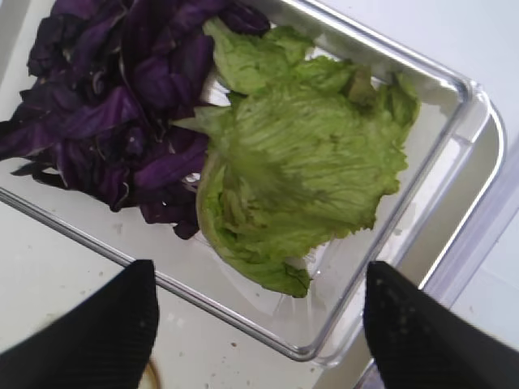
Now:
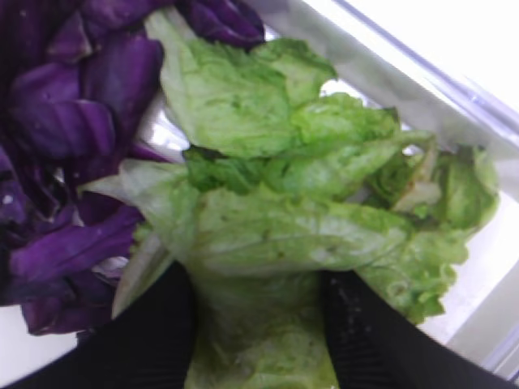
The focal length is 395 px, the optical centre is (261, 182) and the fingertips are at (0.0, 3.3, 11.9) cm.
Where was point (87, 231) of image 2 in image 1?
[177, 157]
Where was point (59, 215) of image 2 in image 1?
[161, 146]
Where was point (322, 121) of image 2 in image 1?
[308, 72]
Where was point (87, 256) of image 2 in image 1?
[178, 172]
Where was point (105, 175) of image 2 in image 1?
[185, 117]
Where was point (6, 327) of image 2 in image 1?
[132, 220]
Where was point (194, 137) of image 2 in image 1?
[234, 88]
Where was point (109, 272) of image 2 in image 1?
[191, 183]
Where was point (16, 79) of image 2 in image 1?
[136, 66]
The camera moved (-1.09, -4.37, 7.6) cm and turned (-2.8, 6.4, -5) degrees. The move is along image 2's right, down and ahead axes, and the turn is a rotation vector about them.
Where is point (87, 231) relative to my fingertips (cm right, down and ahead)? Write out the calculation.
Match in image 1: (177, 157)
Lens distortion: small
Without the rotation = (177, 157) rotated by (2.8, -6.4, 5) degrees = (133, 127)
Parallax in y = 127 - 231 = -104 px
Pixels from centre = 127 - 182 = -55 px
Depth = (focal length * move down - pixels from centre * move ahead) / parallax = (395 * (-4.37) - (-55) * 7.6) / (-104) = (-1726.15 - (-418)) / (-104) = -1308.15 / (-104) = 12.6 cm
Right of the camera = (x - centre x) * depth / focal length = (87 - 261) * 12.6 / 395 = -5.6 cm
Down from the camera = (y - centre y) * depth / focal length = (231 - 182) * 12.6 / 395 = 1.6 cm
Offset = (right, down, depth) - fingertips = (-5.6, 1.6, 12.6) - (0.0, 3.3, 11.9) = (-5.6, -1.7, 0.7) cm
Is that point where the fingertips would close? no
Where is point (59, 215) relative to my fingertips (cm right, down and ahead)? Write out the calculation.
Match in image 1: (161, 146)
Lens distortion: small
Without the rotation = (161, 146) rotated by (2.8, -6.4, 5) degrees = (116, 114)
Parallax in y = 114 - 215 = -101 px
Pixels from centre = 114 - 182 = -68 px
Depth = (focal length * move down - pixels from centre * move ahead) / parallax = (395 * (-4.37) - (-68) * 7.6) / (-101) = (-1726.15 - (-516.8)) / (-101) = -1209.35 / (-101) = 12.0 cm
Right of the camera = (x - centre x) * depth / focal length = (59 - 261) * 12.0 / 395 = -6.1 cm
Down from the camera = (y - centre y) * depth / focal length = (215 - 182) * 12.0 / 395 = 1.0 cm
Offset = (right, down, depth) - fingertips = (-6.1, 1.0, 12.0) - (0.0, 3.3, 11.9) = (-6.1, -2.3, 0.1) cm
Is that point where the fingertips would close? no
